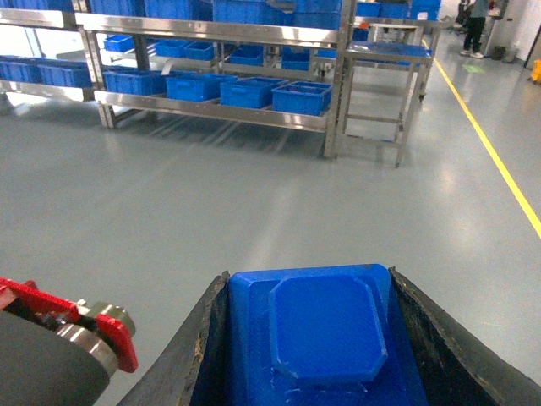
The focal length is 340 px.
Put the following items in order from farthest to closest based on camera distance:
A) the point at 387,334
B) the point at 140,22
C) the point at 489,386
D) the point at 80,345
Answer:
1. the point at 140,22
2. the point at 80,345
3. the point at 387,334
4. the point at 489,386

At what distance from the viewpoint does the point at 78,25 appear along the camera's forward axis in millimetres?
2472

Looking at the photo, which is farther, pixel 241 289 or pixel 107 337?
pixel 107 337

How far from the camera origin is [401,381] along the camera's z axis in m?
0.08

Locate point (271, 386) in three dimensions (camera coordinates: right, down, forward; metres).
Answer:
(-0.001, 0.039, 0.075)

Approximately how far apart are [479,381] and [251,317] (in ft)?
0.16

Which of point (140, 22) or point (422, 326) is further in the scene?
point (140, 22)

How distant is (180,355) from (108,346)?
0.42m

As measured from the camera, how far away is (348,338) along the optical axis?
0.08m

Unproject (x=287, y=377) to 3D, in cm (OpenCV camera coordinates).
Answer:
(0.2, 3.5, 7.3)

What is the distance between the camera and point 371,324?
81 mm

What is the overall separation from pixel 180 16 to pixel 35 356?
2413 millimetres

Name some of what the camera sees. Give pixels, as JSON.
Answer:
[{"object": "bottom shelf", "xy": [211, 110]}]

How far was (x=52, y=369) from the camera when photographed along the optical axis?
35.5cm

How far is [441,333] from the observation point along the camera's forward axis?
2.81 inches

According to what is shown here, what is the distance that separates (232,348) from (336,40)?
7.597 feet

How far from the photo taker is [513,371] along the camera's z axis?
64 mm

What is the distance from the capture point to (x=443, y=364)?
0.219 ft
